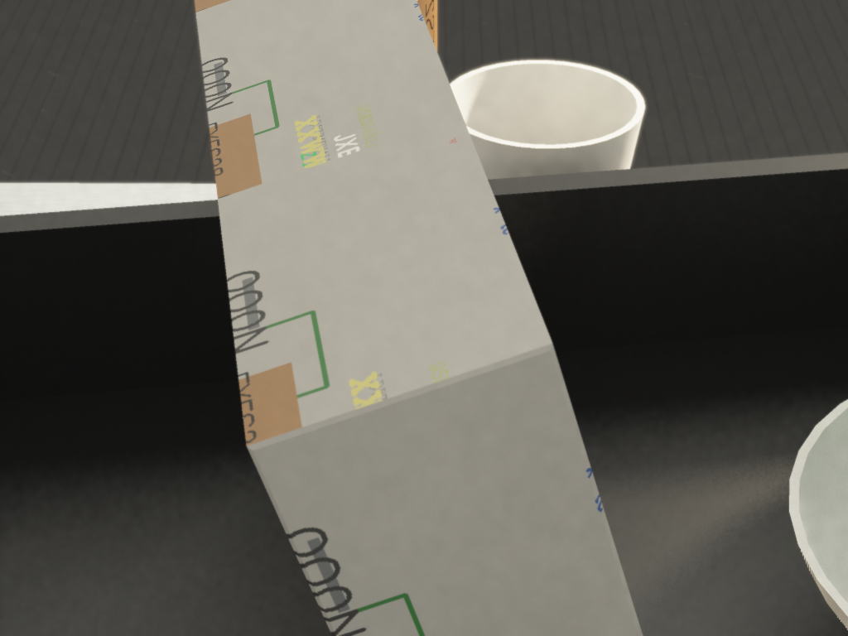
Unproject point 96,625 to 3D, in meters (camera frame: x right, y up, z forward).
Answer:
(-0.104, -0.098, 0.557)

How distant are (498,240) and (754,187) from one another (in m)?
0.35

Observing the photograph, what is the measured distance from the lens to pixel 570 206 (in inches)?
25.79

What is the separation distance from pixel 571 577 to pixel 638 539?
0.870ft

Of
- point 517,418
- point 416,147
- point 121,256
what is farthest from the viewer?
point 121,256

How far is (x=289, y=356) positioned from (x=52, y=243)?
32.6 centimetres

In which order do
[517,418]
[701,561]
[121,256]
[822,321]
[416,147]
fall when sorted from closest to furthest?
1. [517,418]
2. [416,147]
3. [701,561]
4. [121,256]
5. [822,321]

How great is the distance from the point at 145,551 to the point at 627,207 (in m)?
0.22

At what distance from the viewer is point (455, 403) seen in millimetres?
307

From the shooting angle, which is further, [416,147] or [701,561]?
[701,561]

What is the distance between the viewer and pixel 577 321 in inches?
26.90

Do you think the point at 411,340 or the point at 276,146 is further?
the point at 276,146

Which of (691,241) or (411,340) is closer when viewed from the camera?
(411,340)

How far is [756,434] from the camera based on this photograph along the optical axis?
64.3 cm

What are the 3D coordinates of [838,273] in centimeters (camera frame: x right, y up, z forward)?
(16.3, 1.7, 69.0)

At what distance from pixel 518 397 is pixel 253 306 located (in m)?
0.06

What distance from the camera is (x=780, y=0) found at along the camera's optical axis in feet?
10.29

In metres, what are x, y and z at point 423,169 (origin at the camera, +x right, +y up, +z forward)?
(0.000, 0.031, 0.366)

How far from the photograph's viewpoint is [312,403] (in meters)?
0.31

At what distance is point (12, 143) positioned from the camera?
2.66m

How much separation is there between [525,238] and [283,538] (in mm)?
150

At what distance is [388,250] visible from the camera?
0.34 meters

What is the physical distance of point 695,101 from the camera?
278.4 cm
